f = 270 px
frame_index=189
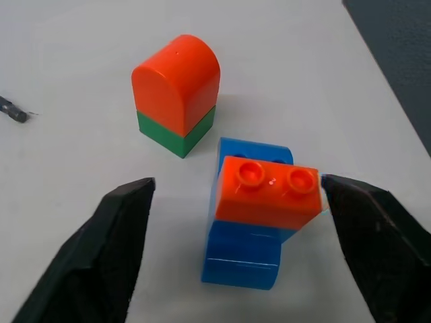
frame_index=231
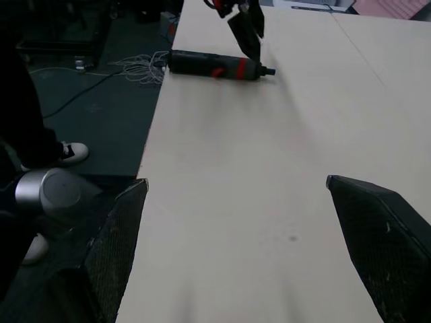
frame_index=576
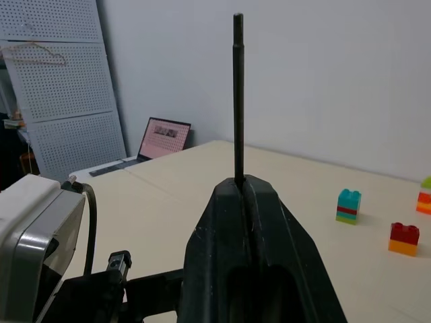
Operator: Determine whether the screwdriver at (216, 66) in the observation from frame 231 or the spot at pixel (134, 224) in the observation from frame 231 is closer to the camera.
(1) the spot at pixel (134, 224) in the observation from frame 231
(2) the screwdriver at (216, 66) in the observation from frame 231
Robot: 1
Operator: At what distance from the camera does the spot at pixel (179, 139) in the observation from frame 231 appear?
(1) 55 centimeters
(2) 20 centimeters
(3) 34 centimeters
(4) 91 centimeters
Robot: 3
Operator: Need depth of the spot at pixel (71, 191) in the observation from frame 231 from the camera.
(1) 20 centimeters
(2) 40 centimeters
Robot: 2
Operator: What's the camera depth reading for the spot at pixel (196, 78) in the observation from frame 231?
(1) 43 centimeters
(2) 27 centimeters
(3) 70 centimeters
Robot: 1
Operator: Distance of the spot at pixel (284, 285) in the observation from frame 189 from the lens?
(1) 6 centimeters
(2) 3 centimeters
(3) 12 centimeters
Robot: 3
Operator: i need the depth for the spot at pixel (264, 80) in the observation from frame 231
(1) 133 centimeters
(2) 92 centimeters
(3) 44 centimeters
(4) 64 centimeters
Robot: 3
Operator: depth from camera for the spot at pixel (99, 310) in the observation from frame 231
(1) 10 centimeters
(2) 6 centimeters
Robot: 2
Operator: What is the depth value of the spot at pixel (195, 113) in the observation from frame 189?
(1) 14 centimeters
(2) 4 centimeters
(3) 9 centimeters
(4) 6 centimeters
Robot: 1
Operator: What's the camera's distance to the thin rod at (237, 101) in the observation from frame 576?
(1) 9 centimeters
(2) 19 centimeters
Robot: 1
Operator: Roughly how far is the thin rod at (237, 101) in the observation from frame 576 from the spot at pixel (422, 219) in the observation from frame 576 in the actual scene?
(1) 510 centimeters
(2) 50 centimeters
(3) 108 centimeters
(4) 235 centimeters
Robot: 2
